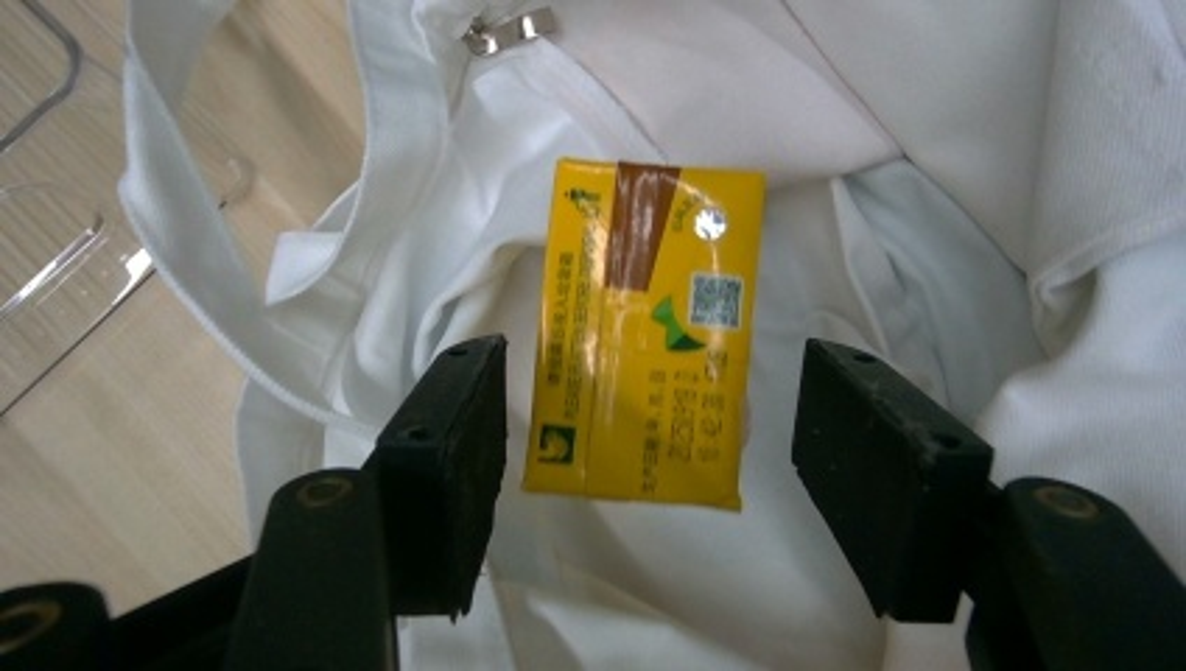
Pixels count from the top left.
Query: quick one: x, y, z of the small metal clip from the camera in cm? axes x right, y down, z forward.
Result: -3.6, -10.4, 21.2
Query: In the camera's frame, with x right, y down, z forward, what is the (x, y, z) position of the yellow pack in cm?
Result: 0.8, 1.9, 10.9
